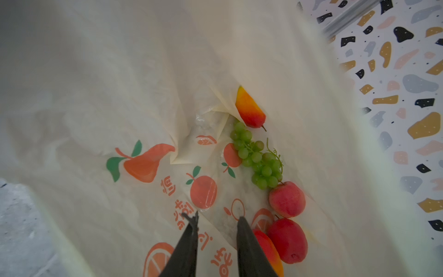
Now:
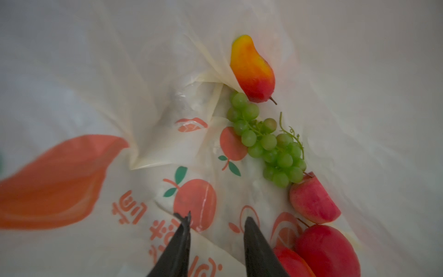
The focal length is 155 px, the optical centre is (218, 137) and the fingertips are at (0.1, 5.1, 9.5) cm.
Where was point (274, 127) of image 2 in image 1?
[262, 147]
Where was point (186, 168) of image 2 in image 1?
[200, 167]
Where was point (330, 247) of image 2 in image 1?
[290, 235]
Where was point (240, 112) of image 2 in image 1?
[239, 135]
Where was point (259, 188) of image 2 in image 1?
[246, 188]
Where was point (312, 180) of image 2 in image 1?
[284, 187]
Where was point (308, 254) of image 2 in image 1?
[275, 237]
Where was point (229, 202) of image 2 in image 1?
[225, 194]
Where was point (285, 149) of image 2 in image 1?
[268, 163]
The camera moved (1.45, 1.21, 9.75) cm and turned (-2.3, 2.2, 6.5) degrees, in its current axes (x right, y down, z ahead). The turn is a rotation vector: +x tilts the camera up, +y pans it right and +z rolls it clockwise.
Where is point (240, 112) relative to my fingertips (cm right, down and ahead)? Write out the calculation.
Match in image 1: (239, 135)
Lens distortion: small, but non-square pixels can throw off triangulation
Depth by eye ≈ 20.3 cm
Right of the camera ≈ 3.0 cm
Down from the camera ≈ -3.0 cm
Offset = (right, down, depth) − fingertips = (3.0, -3.0, 20.3) − (0.1, 5.1, 9.5) = (2.9, -8.1, 10.8) cm
Would the fingertips close on that exact spot? no
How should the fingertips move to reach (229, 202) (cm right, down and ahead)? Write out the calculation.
Match in image 1: (225, 194)
Lens distortion: small
Without the rotation = (225, 194) rotated by (2.3, -2.2, -6.5) degrees = (225, 186)
Parallax in y = 186 − 202 = -16 px
Pixels from centre = 186 − 137 = 49 px
Depth = (focal length × move down − pixels from centre × move ahead) / parallax = (155 × 1.21 − 49 × 9.75) / (-16) = (187.55 − 477.75) / (-16) = -290.2 / (-16) = 18.1 cm
Right of the camera ≈ 1.3 cm
Down from the camera ≈ 7.0 cm
Offset = (right, down, depth) − fingertips = (1.3, 7.0, 18.1) − (0.1, 5.1, 9.5) = (1.2, 1.9, 8.6) cm
Would the fingertips close on that exact spot? no
